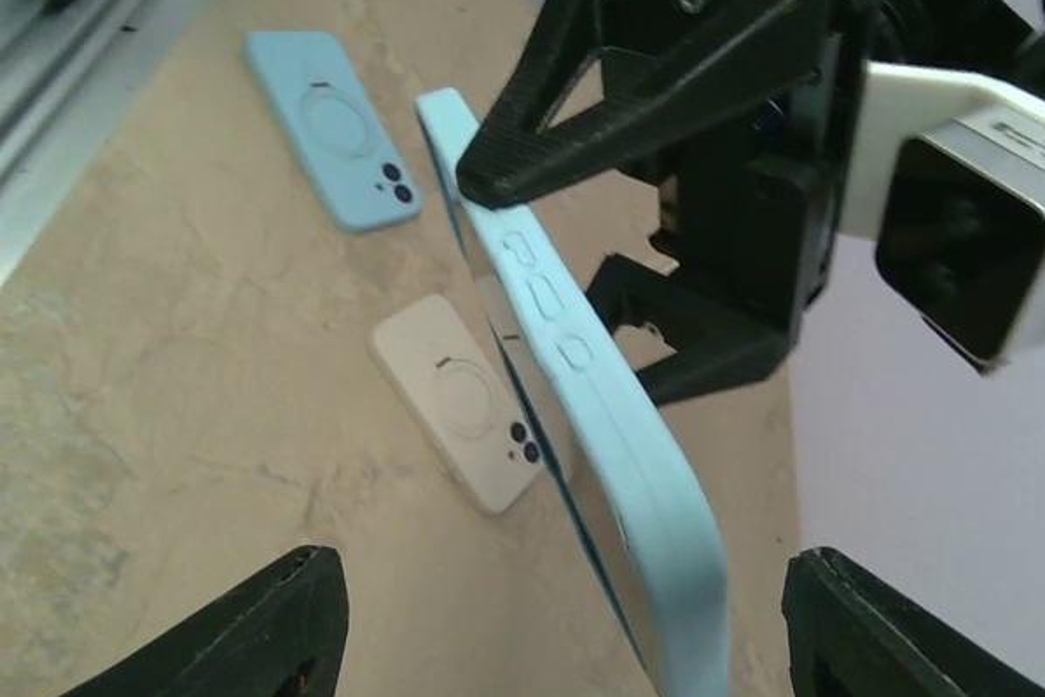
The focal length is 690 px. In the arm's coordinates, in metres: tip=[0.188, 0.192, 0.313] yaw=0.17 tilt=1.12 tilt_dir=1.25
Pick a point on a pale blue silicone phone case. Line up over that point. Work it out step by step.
Pale blue silicone phone case: at (650, 484)
Spot straight below the gripper: (564, 587)
Gap right in the picture ≈ -0.003 m
Gap up in the picture ≈ 0.011 m
Picture right, in the arm's axes = (cos(yaw), sin(yaw)) = (cos(0.17), sin(0.17)) = (0.986, 0.169)
Picture up, in the arm's axes = (-sin(yaw), cos(yaw)) = (-0.169, 0.986)
Move = gap right × picture right + gap up × picture up = -0.003 × (0.986, 0.169) + 0.011 × (-0.169, 0.986) = (-0.005, 0.010) m
Goal = tip + move = (0.188, 0.192) + (-0.005, 0.010) = (0.183, 0.202) m
Distance to move = √((-0.005)² + 0.010²) = 0.011 m
Lined up before moving (within 0.02 m)? 0.011 < 0.02, so yes
